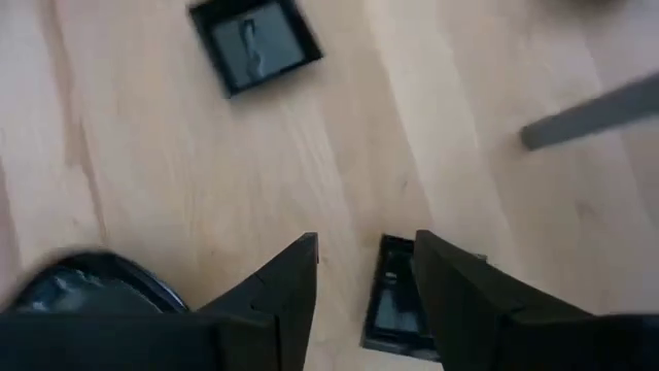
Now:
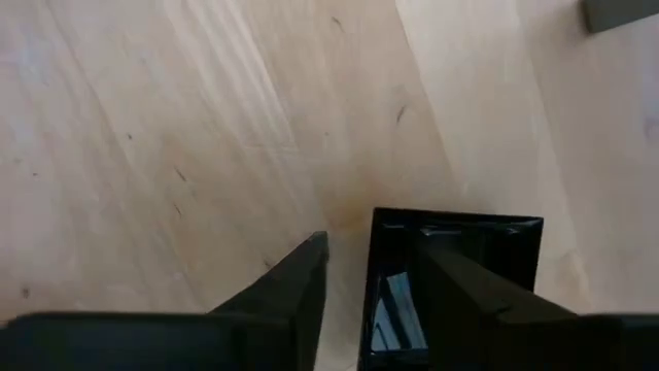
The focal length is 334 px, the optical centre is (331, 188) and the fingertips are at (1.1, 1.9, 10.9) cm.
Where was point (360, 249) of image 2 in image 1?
[373, 260]
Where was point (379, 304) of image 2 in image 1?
[383, 293]
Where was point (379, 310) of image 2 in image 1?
[385, 296]
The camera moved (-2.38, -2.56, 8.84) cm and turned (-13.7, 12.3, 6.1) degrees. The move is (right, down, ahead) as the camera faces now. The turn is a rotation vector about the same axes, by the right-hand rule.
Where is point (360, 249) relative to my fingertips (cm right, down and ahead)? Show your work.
Same point in image 1: (373, 260)
Lens distortion: small
Without the rotation = (373, 260) rotated by (13.7, -12.3, -6.1) degrees = (304, 178)
Parallax in y = 178 - 249 = -71 px
Pixels from centre = 178 - 188 = -10 px
Depth = (focal length · move down - pixels from centre · move ahead) / parallax = (334 · (-2.56) - (-10) · 8.84) / (-71) = (-855.04 - (-88.4)) / (-71) = -766.64 / (-71) = 10.8 cm
Right of the camera = (x - centre x) · depth / focal length = (360 - 331) · 10.8 / 334 = 0.9 cm
Down from the camera = (y - centre y) · depth / focal length = (249 - 188) · 10.8 / 334 = 2.0 cm
Offset = (right, down, depth) - fingertips = (0.9, 2.0, 10.8) - (1.1, 1.9, 10.9) = (-0.2, 0.1, -0.1) cm
Between the fingers? yes
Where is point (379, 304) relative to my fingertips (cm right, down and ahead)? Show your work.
Same point in image 1: (383, 293)
Lens distortion: small
Without the rotation = (383, 293) rotated by (13.7, -12.3, -6.1) degrees = (316, 207)
Parallax in y = 207 - 304 = -97 px
Pixels from centre = 207 - 188 = 19 px
Depth = (focal length · move down - pixels from centre · move ahead) / parallax = (334 · (-2.56) - 19 · 8.84) / (-97) = (-855.04 - 167.96) / (-97) = -1023 / (-97) = 10.5 cm
Right of the camera = (x - centre x) · depth / focal length = (379 - 331) · 10.5 / 334 = 1.5 cm
Down from the camera = (y - centre y) · depth / focal length = (304 - 188) · 10.5 / 334 = 3.6 cm
Offset = (right, down, depth) - fingertips = (1.5, 3.6, 10.5) - (1.1, 1.9, 10.9) = (0.4, 1.7, -0.4) cm
Between the fingers? maybe
